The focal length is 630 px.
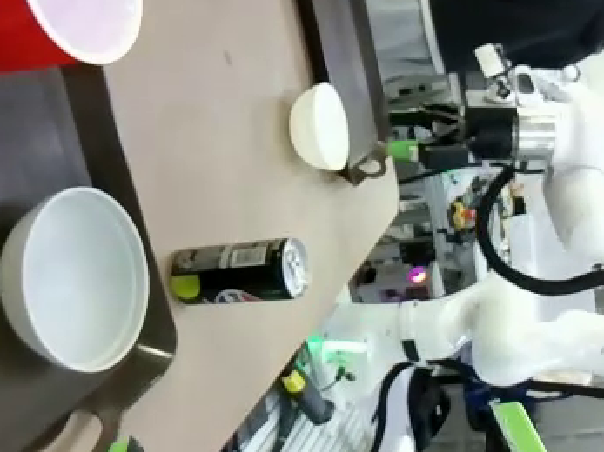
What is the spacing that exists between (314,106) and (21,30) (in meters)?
0.525

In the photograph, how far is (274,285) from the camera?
0.493m

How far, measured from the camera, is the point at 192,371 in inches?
22.01

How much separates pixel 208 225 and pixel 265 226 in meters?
0.120

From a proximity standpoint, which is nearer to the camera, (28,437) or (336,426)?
(28,437)

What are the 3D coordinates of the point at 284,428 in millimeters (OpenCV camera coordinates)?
(-27, 328, 987)

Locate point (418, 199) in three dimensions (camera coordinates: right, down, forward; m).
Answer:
(0.514, -0.116, 2.749)

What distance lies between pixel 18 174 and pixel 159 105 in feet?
0.593

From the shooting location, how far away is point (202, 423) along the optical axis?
0.560 meters

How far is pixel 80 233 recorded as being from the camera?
0.401 metres

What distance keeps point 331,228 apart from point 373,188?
0.685ft

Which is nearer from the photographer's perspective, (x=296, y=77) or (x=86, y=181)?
(x=86, y=181)

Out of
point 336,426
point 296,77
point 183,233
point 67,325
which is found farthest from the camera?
point 336,426

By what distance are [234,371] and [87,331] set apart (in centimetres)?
25.1

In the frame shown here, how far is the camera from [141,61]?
54.0cm

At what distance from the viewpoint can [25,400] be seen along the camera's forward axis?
394mm

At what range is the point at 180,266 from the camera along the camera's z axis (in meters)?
0.533

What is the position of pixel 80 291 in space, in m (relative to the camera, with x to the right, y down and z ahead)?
(-0.145, 0.044, 0.399)

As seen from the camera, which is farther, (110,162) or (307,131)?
(307,131)

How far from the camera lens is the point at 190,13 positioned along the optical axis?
622mm

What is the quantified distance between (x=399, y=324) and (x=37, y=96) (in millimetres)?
789

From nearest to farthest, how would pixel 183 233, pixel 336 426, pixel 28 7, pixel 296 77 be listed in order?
pixel 28 7, pixel 183 233, pixel 296 77, pixel 336 426

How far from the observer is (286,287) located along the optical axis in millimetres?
491
